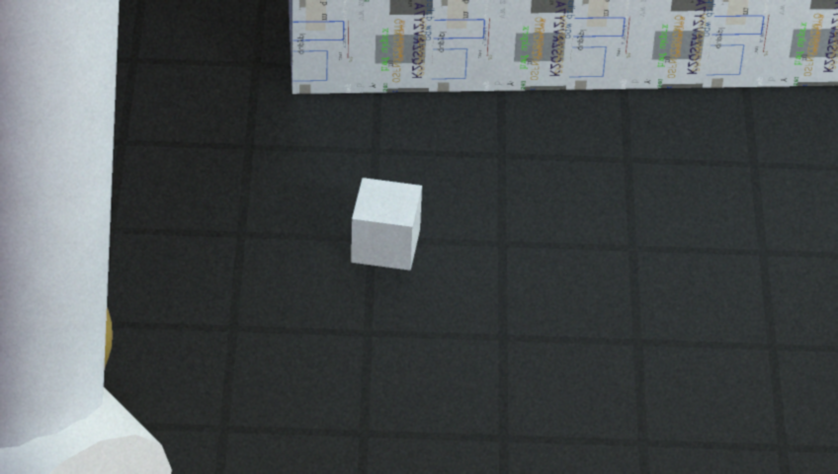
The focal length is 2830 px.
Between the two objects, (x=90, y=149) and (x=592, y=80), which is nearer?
(x=90, y=149)

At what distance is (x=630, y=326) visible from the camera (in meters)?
1.104

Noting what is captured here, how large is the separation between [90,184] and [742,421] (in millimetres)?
351

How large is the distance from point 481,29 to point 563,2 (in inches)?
1.42

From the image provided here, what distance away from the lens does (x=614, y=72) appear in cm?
119.7

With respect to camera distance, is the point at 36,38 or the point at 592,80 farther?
the point at 592,80

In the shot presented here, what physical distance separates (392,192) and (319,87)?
3.63 inches

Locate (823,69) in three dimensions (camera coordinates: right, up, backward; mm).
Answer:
(172, 71, -1203)

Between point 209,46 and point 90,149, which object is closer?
point 90,149

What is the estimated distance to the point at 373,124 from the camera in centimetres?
118.3

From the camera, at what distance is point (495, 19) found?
1173 millimetres

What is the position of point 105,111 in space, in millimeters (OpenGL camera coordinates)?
(-88, 35, -796)

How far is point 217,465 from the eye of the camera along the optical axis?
1.045 meters

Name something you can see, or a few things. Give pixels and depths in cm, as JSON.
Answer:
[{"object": "block", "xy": [385, 223], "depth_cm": 110.6}]

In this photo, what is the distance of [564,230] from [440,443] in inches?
5.00

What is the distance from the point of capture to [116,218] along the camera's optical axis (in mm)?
1138

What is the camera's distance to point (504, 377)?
3.549 ft

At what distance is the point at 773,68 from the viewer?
1201 mm
